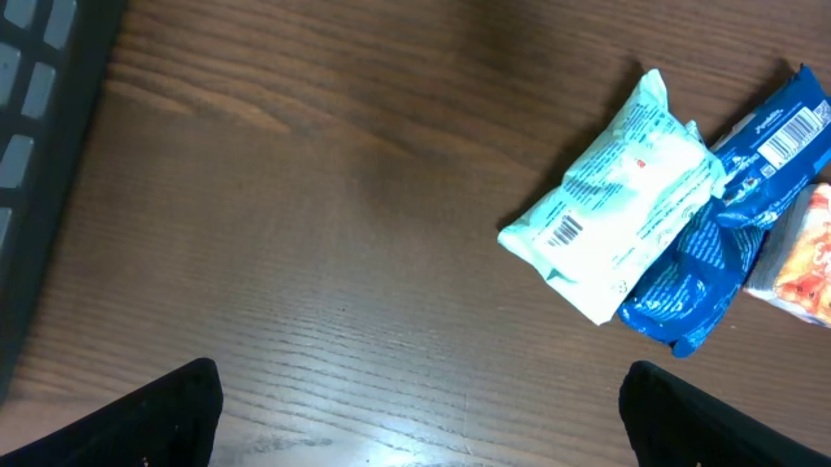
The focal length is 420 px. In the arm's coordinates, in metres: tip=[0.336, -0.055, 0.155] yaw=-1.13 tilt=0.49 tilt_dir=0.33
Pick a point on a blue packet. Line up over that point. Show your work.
Blue packet: pixel (771, 153)
Spot straight below the gripper: (401, 297)
Gap right in the image ≈ 0.211 m
Gap up in the image ≈ 0.087 m
Image right, in the arm's axes = (cos(yaw), sin(yaw)) = (cos(-1.13), sin(-1.13)) = (0.427, -0.904)
Image up, in the arm's axes = (-sin(yaw), cos(yaw)) = (0.904, 0.427)
Move = gap right × image right + gap up × image up = 0.211 × (0.427, -0.904) + 0.087 × (0.904, 0.427) = (0.169, -0.154) m
Goal = tip + move = (0.336, -0.055) + (0.169, -0.154) = (0.505, -0.209) m
Distance to move = √(0.169² + (-0.154)²) = 0.229 m
Lined up before moving (within 0.02 m)? 0.229 ≥ 0.02, so no
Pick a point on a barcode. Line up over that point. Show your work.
Barcode: pixel (569, 227)
Spot straight below the gripper: (401, 297)
Gap right in the image ≈ 0.095 m
Gap up in the image ≈ 0.044 m
Image right, in the arm's axes = (cos(yaw), sin(yaw)) = (cos(-1.13), sin(-1.13)) = (0.427, -0.904)
Image up, in the arm's axes = (-sin(yaw), cos(yaw)) = (0.904, 0.427)
Move = gap right × image right + gap up × image up = 0.095 × (0.427, -0.904) + 0.044 × (0.904, 0.427) = (0.080, -0.067) m
Goal = tip + move = (0.336, -0.055) + (0.080, -0.067) = (0.416, -0.122) m
Distance to move = √(0.080² + (-0.067)²) = 0.104 m
Lined up before moving (within 0.02 m)? 0.104 ≥ 0.02, so no
